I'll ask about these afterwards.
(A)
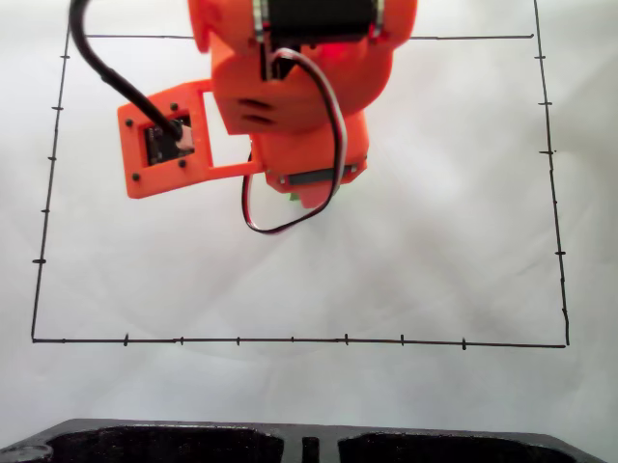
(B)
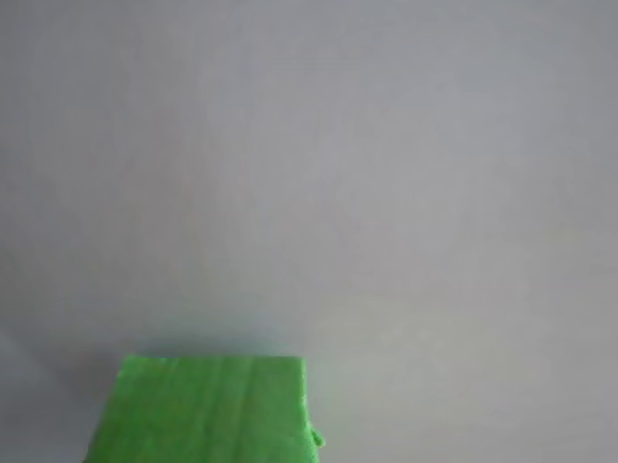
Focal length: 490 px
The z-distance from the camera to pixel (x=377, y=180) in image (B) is 94 mm.
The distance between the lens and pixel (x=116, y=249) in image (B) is 88 mm.
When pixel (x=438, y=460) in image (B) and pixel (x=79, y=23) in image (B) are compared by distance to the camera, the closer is pixel (x=79, y=23) in image (B).
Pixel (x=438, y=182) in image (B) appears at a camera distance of 96 mm.
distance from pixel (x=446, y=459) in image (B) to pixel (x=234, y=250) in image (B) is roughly 70 mm
